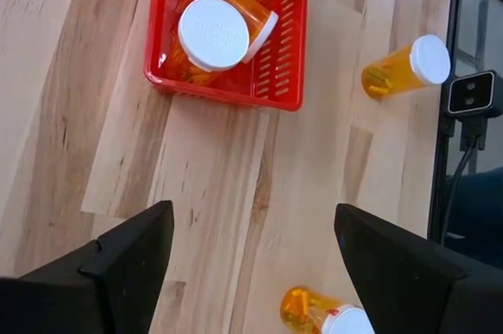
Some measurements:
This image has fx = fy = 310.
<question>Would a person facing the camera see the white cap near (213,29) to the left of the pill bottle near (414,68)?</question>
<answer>no</answer>
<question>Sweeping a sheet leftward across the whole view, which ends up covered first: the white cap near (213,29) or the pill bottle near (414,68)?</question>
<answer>the pill bottle</answer>
